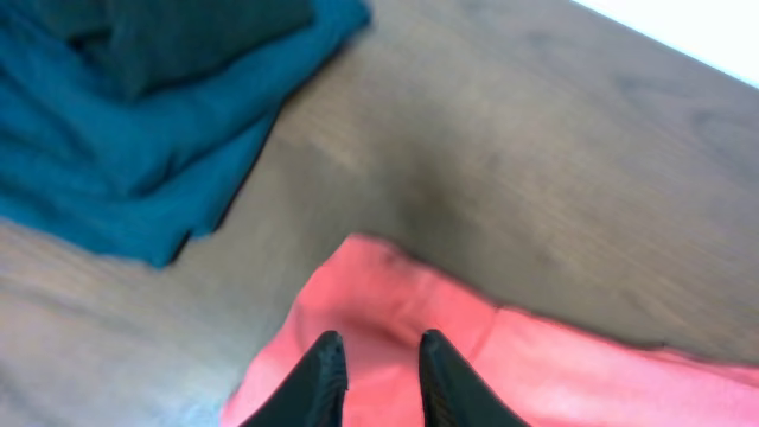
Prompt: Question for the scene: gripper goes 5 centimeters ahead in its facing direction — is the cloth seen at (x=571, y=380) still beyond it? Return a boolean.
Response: True

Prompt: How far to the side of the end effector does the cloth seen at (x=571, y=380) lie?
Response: I'd say 13.8 centimeters right.

